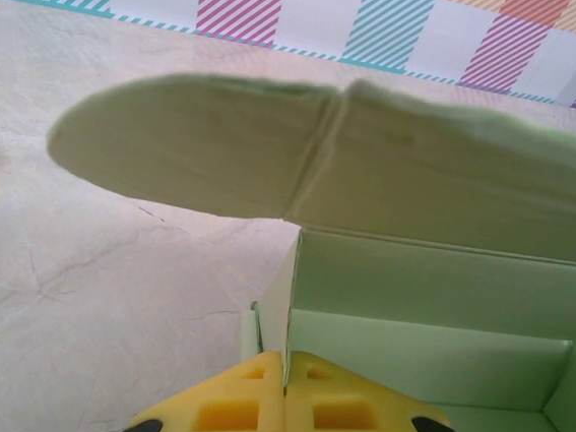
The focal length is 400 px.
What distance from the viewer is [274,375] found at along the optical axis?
78 millimetres

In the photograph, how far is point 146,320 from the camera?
177mm

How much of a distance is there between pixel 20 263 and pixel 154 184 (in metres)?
0.143

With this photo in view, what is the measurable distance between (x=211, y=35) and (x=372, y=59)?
196mm

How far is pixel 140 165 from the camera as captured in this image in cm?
7.4

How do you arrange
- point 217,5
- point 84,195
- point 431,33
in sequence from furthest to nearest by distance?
point 431,33, point 217,5, point 84,195

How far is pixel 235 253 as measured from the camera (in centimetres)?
21.8

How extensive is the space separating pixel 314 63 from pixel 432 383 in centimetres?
35.3

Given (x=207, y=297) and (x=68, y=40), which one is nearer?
(x=207, y=297)

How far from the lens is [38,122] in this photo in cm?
25.0

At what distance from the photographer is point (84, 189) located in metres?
0.222

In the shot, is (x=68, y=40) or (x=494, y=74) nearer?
(x=68, y=40)

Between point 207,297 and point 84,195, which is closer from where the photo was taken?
point 207,297

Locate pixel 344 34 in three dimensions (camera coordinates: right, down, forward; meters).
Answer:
(0.066, -0.212, 0.470)

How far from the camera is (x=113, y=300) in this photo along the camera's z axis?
0.179 meters

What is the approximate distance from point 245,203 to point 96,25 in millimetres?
365

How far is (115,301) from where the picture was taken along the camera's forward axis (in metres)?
0.179

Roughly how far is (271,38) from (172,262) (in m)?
0.342

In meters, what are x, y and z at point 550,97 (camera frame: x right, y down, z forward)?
(0.385, -0.174, 0.590)

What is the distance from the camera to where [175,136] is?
0.069m

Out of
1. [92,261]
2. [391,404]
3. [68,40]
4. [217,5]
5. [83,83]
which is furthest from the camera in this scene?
[217,5]

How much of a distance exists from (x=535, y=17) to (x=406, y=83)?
19.6 centimetres

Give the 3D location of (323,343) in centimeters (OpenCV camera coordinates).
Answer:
(1.4, 4.8, 15.1)
